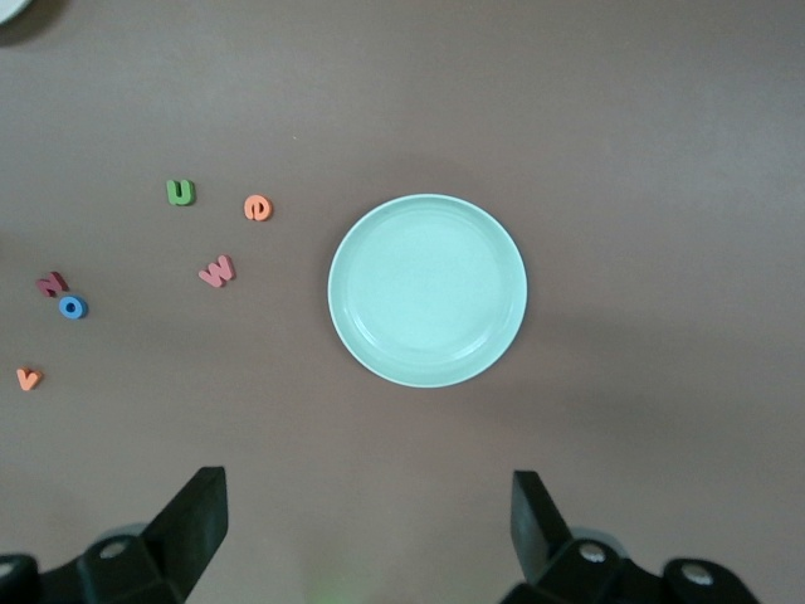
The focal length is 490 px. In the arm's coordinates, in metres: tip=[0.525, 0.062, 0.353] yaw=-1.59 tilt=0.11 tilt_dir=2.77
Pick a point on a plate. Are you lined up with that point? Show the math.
Plate: at (429, 288)
Where the gripper would land: (404, 287)
Offset right in the picture ≈ 0.026 m
Offset up in the picture ≈ -0.001 m
Picture right, in the arm's axes = (cos(yaw), sin(yaw)) = (cos(-1.59), sin(-1.59)) = (-0.019, -1.000)
Picture up, in the arm's axes = (-sin(yaw), cos(yaw)) = (1.000, -0.019)
Move = offset right · picture right + offset up · picture up = 0.026 · (-0.019, -1.000) + (-0.001) · (1.000, -0.019) = (-0.001, -0.026) m
Target = tip + move = (0.525, 0.062) + (-0.001, -0.026) = (0.524, 0.036) m
Distance to move = √((-0.001)² + (-0.026)²) = 0.026 m
Lined up (within 0.02 m)? 0.026 ≥ 0.02, so no
